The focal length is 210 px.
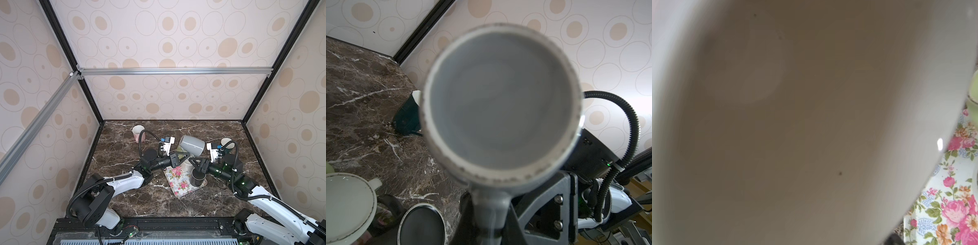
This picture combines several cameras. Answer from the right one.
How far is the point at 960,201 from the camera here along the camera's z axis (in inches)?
10.03

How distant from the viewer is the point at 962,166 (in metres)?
0.273

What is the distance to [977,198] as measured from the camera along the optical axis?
0.576 ft

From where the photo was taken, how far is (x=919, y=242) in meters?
0.276
